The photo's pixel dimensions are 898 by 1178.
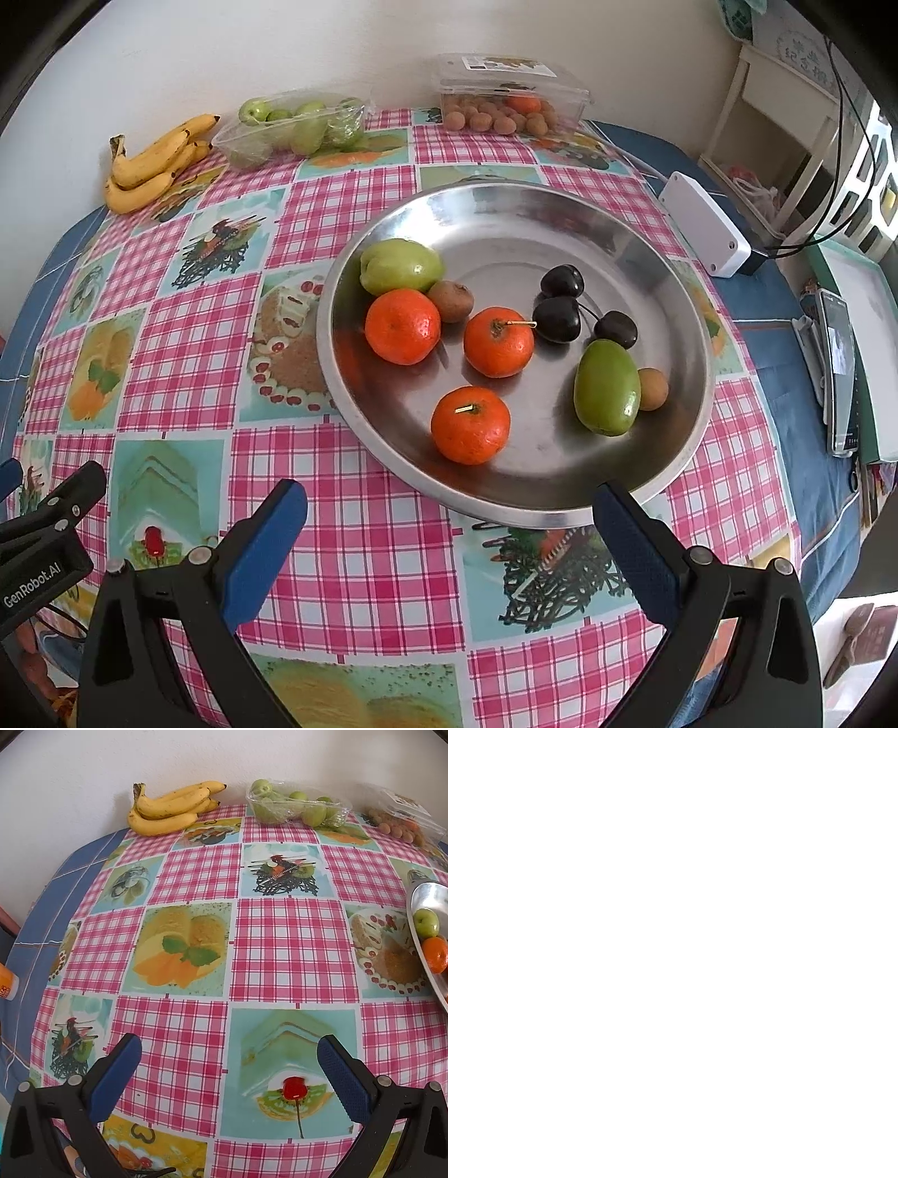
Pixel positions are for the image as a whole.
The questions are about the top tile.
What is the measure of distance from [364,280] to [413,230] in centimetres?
6.1

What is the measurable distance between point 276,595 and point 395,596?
62 millimetres

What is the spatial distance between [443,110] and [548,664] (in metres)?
0.488

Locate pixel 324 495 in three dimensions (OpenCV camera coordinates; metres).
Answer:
(-0.062, 0.056, 0.159)

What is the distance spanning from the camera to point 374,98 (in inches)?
13.55

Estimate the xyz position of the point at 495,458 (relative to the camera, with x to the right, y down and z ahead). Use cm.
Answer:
(2.4, 3.7, 16.8)

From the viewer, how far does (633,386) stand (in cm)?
15.2

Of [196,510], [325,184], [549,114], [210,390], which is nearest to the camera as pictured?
[196,510]

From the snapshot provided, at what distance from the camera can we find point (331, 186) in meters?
0.266

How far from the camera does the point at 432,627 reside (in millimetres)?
132

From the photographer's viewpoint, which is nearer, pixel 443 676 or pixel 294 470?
pixel 443 676

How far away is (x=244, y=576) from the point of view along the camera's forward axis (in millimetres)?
61

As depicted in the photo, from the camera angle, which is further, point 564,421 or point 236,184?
point 236,184

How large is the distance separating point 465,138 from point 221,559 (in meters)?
0.414

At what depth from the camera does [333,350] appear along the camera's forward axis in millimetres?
158

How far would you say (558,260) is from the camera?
227 mm

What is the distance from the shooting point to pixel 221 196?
0.882 feet

